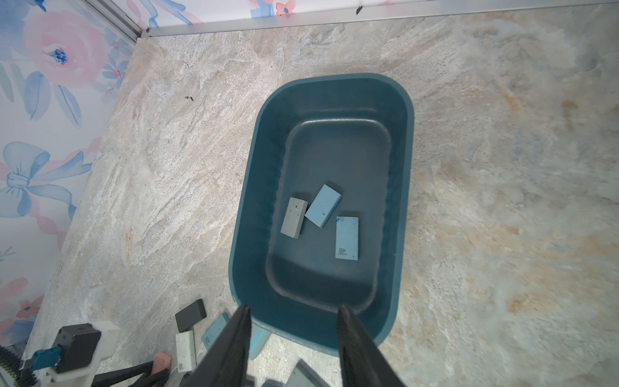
**Cropping slivers off the image's lower edge, which object is lost sooner, the marble or the pale grey block eraser at <295, 211>?**
the marble

**Scanning the gripper left-to-right across the camera view, does it line up with the marble after or before crossing where it is now?**
after

**Would a gripper entering from the left border of the photo reach the white eraser at <185, 348> sooner than one entering from the right border?**
yes

**Reading the photo row by row from the bottom, which of the marble or the pale grey block eraser at <295, 211> would you reach first?**
the marble

**With +z pointing forward from the camera, does the marble have the lesser z coordinate compared with the white eraser at <185, 348>?**
yes

**From the camera's viewpoint, should the light blue eraser at <327, 198> be moved right or left to close the sideways gap to the marble?**
right

